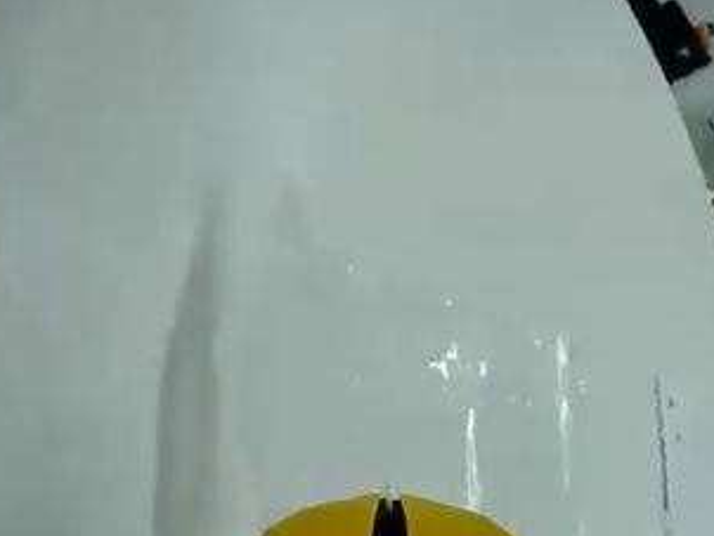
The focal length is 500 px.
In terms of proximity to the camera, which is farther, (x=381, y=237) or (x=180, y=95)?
(x=381, y=237)

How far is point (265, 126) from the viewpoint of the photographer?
0.676ft

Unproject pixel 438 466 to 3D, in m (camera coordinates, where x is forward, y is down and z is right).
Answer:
(0.206, 0.088, 0.035)

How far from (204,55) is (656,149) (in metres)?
0.72

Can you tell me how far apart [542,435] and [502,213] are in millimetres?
137

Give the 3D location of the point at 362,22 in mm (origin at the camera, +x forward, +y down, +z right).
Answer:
(274, -148, 2)

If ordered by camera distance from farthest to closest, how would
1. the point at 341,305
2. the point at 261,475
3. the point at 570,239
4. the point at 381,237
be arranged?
the point at 570,239, the point at 381,237, the point at 341,305, the point at 261,475

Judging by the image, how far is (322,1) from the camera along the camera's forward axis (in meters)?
0.26

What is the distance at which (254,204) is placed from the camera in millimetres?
191

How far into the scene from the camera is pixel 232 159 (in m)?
0.19

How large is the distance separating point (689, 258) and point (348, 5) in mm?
594

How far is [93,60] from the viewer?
162 millimetres

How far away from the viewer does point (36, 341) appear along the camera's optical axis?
0.13m

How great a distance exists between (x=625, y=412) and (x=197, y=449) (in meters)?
0.32

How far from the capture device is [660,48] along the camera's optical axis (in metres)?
2.13

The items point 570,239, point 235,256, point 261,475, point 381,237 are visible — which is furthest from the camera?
point 570,239

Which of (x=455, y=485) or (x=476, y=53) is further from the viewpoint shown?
(x=476, y=53)

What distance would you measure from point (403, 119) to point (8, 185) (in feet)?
0.66

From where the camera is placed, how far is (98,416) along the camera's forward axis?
0.431 feet

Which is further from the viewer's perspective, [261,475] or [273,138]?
[273,138]

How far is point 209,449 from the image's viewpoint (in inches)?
5.91

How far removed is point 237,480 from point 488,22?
0.41 metres

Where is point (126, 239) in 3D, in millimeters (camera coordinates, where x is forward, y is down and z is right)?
(154, -9, -77)
